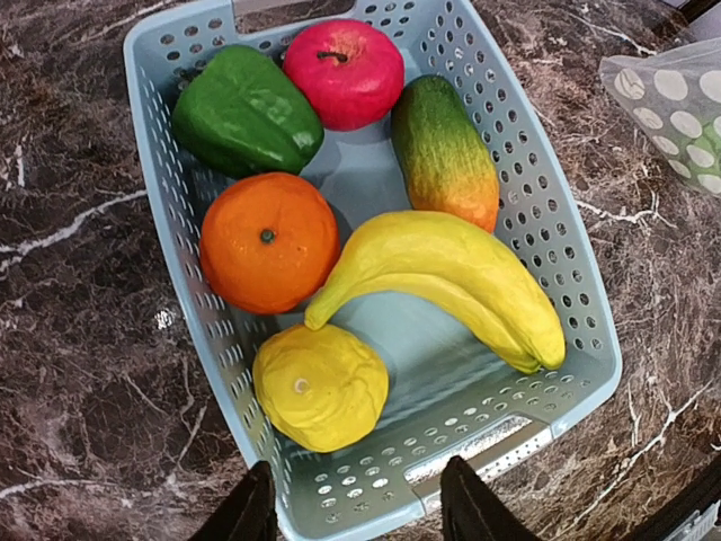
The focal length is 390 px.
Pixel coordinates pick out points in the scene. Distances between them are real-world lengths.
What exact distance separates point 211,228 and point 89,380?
0.148 meters

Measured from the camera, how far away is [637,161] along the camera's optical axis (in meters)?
0.320

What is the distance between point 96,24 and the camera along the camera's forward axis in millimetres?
241

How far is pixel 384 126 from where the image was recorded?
266mm

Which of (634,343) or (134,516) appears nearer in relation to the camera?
(134,516)

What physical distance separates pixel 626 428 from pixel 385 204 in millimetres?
305

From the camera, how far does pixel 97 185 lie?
0.229 m

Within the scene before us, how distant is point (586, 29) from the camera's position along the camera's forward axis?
1.106 feet

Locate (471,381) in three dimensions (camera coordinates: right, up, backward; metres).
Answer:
(0.084, -0.077, -0.255)

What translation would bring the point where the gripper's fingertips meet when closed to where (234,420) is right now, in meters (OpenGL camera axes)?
(-0.051, -0.008, -0.057)

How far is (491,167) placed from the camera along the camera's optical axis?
8.77 inches

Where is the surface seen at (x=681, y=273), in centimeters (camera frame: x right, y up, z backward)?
(36.0, -0.2, -31.5)

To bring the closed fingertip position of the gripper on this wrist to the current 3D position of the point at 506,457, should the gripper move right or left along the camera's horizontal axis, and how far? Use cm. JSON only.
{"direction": "right", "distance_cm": 7.6}

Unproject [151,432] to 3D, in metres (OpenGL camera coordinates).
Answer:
(-0.131, -0.105, -0.216)

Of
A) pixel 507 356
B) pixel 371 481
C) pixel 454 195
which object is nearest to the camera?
pixel 371 481

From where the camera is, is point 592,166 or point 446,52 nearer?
point 446,52

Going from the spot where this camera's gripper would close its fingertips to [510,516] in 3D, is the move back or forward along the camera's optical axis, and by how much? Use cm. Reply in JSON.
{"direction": "back", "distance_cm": 3.1}

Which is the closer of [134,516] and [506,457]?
[506,457]

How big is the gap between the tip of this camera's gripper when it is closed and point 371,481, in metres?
0.113

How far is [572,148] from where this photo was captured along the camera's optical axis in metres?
0.302

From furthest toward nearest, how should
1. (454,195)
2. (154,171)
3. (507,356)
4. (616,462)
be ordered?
(616,462) → (507,356) → (454,195) → (154,171)

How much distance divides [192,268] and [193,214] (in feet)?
0.193

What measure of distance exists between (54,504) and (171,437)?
0.126 meters

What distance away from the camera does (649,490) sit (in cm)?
27.7

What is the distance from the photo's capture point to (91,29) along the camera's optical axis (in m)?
0.239

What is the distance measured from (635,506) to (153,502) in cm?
44.4

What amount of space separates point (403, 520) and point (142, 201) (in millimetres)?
247
